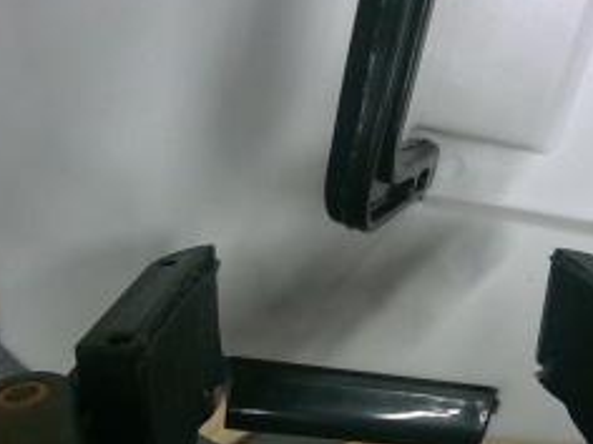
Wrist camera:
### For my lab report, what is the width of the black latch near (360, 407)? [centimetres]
1.8 centimetres

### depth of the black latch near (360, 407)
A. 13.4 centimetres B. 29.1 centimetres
A.

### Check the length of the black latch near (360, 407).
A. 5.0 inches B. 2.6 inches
B.

